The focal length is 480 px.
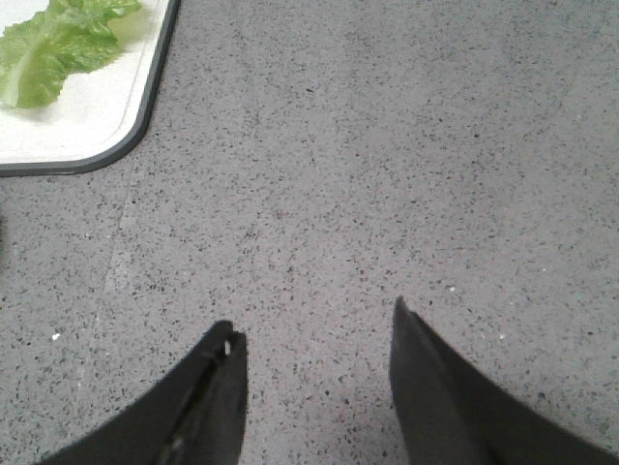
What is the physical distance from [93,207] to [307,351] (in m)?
0.170

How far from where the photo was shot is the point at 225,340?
100 millimetres

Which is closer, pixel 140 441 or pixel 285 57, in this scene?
pixel 140 441

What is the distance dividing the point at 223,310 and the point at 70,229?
118 millimetres

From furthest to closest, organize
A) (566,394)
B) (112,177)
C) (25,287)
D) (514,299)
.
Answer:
(112,177)
(25,287)
(514,299)
(566,394)

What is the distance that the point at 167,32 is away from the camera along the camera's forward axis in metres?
0.404

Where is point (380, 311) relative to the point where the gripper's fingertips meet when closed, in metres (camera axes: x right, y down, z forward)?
(0.037, 0.017, 0.144)

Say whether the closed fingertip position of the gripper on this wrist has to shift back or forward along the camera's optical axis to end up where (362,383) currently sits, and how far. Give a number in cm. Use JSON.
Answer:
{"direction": "forward", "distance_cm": 12.3}

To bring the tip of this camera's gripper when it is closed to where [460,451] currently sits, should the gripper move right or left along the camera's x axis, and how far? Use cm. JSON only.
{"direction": "right", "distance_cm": 1.8}

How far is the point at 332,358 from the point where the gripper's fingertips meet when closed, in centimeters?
13.7

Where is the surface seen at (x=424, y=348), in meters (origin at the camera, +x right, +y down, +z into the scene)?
(0.023, 0.024, 0.092)

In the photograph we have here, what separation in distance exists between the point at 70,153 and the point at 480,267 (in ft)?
0.908

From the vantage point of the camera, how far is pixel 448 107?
1.131 feet

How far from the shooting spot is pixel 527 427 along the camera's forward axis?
2.65 inches

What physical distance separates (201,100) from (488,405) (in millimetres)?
331

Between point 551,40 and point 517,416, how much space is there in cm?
39.0

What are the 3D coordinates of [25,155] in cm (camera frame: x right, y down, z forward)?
(-19.3, -4.5, 33.0)

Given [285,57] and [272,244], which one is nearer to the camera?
[272,244]

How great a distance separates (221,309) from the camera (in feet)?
0.874

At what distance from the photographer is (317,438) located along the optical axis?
8.94 inches

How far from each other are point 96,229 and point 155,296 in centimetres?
6.6

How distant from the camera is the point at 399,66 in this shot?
0.373 m

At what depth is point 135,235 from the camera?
0.297 meters

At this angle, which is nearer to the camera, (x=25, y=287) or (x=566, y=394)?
(x=566, y=394)

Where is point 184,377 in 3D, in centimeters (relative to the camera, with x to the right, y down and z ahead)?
(-2.2, 2.8, 8.6)

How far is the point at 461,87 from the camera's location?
355 millimetres

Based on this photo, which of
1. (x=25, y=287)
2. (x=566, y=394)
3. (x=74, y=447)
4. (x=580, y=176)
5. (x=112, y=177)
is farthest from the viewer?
(x=112, y=177)
